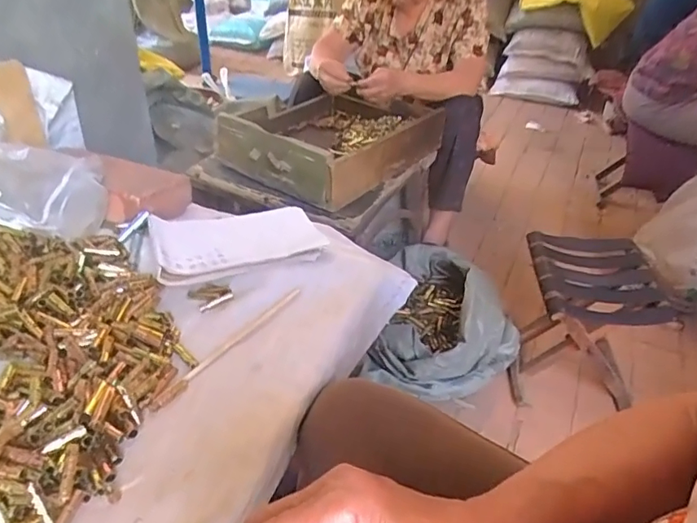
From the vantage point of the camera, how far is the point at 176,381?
0.48 meters

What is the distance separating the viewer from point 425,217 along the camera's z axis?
4.808 feet

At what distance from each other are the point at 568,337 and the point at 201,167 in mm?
910

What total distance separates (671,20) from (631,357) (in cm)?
183.5

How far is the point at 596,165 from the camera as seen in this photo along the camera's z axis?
2.31 meters

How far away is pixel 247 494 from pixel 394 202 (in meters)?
1.04

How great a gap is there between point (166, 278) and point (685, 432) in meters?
0.49

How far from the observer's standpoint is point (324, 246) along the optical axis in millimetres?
633

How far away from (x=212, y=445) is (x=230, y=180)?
31.01 inches

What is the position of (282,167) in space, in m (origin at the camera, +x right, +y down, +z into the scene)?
(-0.133, -0.189, 1.025)

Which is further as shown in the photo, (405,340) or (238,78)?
(238,78)

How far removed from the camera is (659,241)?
4.478 ft

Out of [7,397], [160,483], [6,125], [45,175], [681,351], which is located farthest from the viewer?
[681,351]

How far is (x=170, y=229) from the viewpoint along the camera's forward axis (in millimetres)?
642

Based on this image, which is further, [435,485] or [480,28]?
[480,28]

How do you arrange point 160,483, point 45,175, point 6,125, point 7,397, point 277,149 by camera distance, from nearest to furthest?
1. point 160,483
2. point 7,397
3. point 45,175
4. point 6,125
5. point 277,149

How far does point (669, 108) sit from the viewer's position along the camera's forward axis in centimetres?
159.0

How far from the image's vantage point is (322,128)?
131.1cm

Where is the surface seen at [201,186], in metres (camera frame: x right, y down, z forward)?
(-0.329, -0.167, 1.144)

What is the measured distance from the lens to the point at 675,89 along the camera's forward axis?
1.56m

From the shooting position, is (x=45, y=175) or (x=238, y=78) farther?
(x=238, y=78)

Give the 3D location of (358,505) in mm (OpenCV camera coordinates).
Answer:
(5, 109, 228)

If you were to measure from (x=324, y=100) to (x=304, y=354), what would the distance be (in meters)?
1.00
